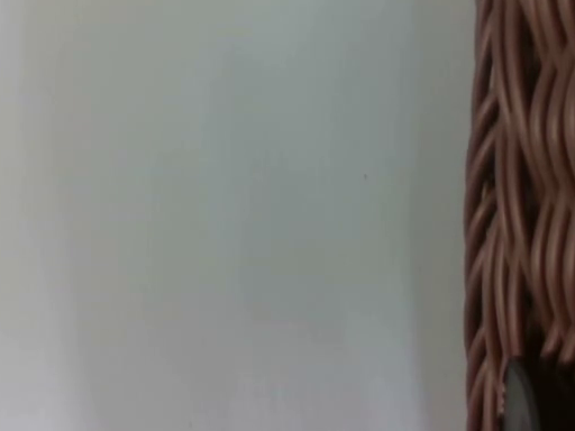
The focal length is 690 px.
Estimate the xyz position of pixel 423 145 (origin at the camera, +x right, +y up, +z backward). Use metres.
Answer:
(0.058, 0.030, -0.289)

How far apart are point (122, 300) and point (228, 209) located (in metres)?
0.05

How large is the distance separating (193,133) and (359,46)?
81 mm

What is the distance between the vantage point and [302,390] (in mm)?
258

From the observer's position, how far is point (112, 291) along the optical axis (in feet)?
0.79

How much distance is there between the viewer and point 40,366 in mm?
231

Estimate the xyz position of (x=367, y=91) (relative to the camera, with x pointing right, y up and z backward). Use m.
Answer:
(0.033, 0.051, -0.284)

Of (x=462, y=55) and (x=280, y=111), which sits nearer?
(x=280, y=111)

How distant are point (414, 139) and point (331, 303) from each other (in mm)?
79

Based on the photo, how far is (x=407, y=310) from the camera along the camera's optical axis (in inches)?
10.89

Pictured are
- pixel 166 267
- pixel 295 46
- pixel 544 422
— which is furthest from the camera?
pixel 295 46

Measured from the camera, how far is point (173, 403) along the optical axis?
0.796ft

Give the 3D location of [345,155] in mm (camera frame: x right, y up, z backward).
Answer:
(23, 24, -277)

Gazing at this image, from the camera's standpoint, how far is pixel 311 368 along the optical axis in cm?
26.0

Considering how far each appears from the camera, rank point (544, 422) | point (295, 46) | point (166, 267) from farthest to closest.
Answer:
point (295, 46) > point (166, 267) > point (544, 422)

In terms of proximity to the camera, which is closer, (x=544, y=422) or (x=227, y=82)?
(x=544, y=422)

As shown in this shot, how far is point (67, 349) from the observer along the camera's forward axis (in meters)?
0.23

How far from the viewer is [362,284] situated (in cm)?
27.2

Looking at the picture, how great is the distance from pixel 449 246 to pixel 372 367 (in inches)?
2.40

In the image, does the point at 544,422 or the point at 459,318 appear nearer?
the point at 544,422

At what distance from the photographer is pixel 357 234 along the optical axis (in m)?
0.27

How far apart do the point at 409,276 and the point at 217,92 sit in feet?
0.35

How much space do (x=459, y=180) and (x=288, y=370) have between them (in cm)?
10.9
